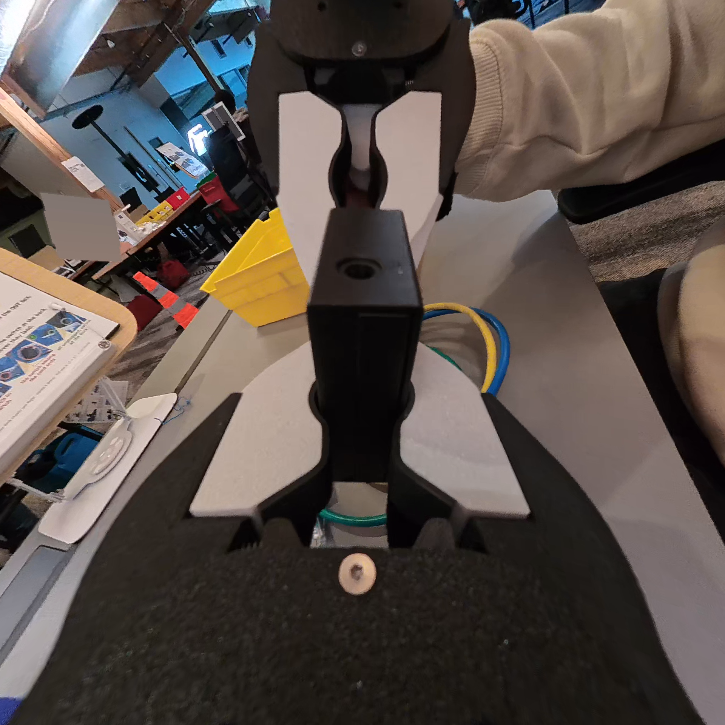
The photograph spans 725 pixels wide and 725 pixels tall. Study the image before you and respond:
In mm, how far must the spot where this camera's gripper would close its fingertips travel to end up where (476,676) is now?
116

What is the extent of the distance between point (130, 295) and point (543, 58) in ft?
18.14

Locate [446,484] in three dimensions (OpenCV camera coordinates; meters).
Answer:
(0.018, 0.027, 0.067)

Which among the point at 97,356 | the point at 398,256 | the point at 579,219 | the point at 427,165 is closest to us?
the point at 398,256

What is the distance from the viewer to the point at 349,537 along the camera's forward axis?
21.7 cm

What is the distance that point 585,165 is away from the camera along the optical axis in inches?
9.13

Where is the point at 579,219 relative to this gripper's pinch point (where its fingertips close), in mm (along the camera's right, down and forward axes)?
(215, -131, 156)

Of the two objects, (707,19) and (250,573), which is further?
(707,19)

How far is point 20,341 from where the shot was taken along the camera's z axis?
37.3 centimetres

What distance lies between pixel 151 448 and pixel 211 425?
1.504 feet

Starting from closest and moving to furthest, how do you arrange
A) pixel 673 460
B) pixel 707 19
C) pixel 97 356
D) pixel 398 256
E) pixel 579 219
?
pixel 398 256, pixel 673 460, pixel 707 19, pixel 579 219, pixel 97 356

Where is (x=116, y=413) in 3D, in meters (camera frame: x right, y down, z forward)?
(-0.415, 0.086, 0.513)

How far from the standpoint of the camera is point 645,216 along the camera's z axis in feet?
3.73

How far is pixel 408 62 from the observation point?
0.12m

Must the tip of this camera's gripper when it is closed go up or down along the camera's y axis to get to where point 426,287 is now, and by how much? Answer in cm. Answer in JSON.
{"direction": "up", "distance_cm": 7.8}

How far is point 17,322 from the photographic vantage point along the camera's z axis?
381 millimetres

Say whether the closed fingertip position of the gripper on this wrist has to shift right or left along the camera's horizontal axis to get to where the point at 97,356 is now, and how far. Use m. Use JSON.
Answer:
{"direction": "left", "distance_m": 0.340}

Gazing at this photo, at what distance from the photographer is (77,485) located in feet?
1.52

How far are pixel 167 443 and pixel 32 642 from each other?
0.22 m

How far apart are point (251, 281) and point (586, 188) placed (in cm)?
40.3

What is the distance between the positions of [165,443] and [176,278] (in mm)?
4876

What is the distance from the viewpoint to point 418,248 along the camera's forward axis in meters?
0.12

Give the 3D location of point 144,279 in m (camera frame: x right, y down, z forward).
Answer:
(-1.258, -0.478, 1.755)

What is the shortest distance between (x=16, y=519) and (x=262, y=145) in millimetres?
2396

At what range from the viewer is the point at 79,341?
0.40 metres

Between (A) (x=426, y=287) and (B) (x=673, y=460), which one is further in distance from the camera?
(A) (x=426, y=287)

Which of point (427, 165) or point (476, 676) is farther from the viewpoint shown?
point (427, 165)
